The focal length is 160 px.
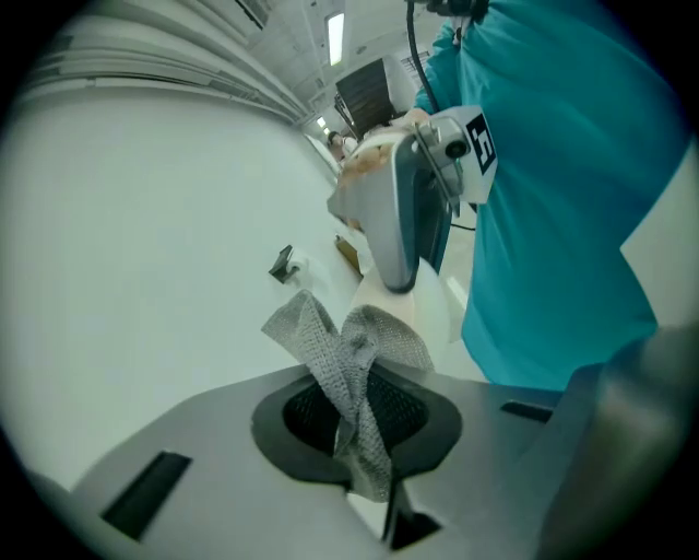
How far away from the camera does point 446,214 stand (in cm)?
13.1

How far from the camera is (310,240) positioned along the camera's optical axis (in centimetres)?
127.1

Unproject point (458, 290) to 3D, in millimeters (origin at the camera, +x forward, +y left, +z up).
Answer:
(1283, -958, -112)

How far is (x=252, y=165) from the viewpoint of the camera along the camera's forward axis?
101.2cm

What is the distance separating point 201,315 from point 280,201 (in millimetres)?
1004

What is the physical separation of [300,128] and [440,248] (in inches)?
190.25

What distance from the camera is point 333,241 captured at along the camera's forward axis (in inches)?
65.46

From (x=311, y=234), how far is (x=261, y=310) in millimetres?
855

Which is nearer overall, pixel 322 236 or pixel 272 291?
pixel 272 291

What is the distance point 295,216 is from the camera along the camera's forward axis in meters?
1.234

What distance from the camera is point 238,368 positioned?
1.426ft

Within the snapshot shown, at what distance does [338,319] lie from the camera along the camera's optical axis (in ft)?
3.516

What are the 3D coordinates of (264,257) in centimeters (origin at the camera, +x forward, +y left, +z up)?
(77.6, 42.2, 10.1)

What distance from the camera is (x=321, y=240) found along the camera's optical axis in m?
1.433

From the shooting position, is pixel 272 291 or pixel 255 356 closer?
pixel 255 356

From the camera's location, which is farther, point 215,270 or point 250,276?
point 250,276

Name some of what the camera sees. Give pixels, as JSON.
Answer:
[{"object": "bunched grey cloth", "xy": [347, 349]}]

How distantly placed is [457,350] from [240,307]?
95.2 cm
